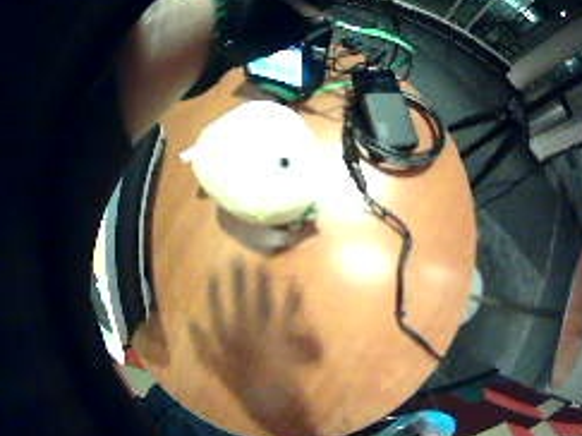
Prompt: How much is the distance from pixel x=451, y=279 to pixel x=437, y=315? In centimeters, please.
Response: Just about 5.8 cm.

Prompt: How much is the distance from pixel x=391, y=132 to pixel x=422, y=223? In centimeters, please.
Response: Just about 13.5 cm.

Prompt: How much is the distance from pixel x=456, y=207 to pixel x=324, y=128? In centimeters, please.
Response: Just about 23.6 cm.

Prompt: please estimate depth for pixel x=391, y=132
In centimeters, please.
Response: It's about 20.2 cm away.

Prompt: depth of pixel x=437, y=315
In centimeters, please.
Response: Roughly 17.6 cm.

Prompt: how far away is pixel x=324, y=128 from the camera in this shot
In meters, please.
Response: That's 0.248 m.

